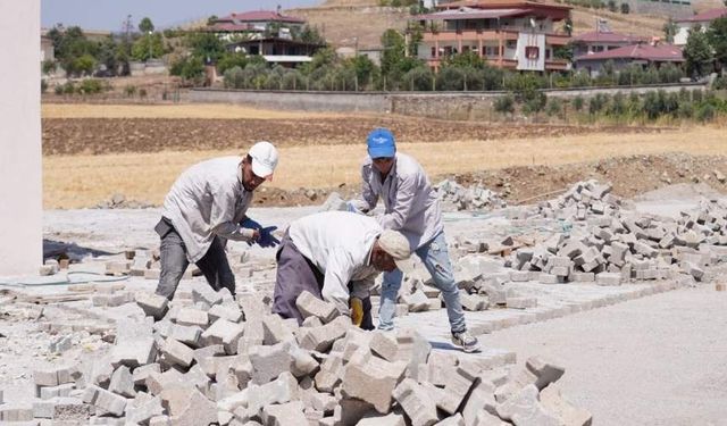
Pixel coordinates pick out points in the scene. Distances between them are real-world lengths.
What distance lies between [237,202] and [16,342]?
273 cm

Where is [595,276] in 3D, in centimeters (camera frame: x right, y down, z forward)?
(267, 73, 1497)

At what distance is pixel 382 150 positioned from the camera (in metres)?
9.30

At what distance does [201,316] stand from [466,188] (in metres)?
16.8

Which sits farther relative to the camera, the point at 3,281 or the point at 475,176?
the point at 475,176

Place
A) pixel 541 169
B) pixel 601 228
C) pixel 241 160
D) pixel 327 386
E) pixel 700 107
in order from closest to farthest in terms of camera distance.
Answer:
pixel 327 386 < pixel 241 160 < pixel 601 228 < pixel 541 169 < pixel 700 107

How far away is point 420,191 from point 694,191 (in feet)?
60.2

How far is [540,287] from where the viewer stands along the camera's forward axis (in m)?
14.5

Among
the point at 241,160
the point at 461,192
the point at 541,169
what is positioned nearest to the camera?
the point at 241,160

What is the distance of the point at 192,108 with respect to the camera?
7894 centimetres

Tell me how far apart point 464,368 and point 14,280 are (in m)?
8.84

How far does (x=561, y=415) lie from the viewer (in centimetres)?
721

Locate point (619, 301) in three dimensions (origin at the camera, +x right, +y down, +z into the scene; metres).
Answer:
(2.76, 0.96, 14.04)

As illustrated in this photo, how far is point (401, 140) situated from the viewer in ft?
163

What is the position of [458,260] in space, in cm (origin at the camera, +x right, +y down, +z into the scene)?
(102, 51, 1403)

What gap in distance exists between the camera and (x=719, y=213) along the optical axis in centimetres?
1862

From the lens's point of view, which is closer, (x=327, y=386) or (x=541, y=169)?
(x=327, y=386)

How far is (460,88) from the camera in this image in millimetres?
78688

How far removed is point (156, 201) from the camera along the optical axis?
85.1ft

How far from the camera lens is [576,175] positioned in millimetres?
28078

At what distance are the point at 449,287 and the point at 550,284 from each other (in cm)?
501

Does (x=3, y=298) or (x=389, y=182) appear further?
(x=3, y=298)

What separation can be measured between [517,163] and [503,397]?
28.7 meters
